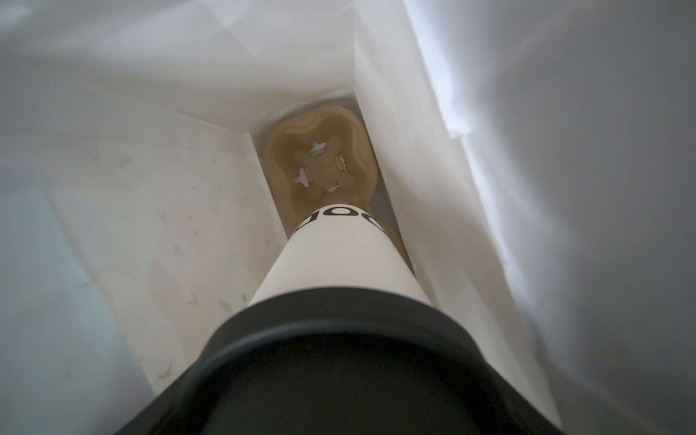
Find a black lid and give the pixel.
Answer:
(339, 358)

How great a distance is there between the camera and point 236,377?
54 millimetres

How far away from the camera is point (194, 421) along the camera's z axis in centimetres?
6.1

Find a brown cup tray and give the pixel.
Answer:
[320, 166]

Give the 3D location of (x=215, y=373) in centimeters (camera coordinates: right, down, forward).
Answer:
(-2.9, 3.5, 5.6)

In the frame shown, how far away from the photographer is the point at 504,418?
2.43 inches

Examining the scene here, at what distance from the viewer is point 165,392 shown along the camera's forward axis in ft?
0.22

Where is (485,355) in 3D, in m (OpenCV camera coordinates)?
(0.089, 0.083, 0.149)

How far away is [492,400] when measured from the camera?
60 millimetres

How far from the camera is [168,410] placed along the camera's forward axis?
0.205 ft

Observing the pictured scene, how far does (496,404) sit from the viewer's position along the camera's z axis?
61 millimetres

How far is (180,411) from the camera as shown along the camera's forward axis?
0.203 feet
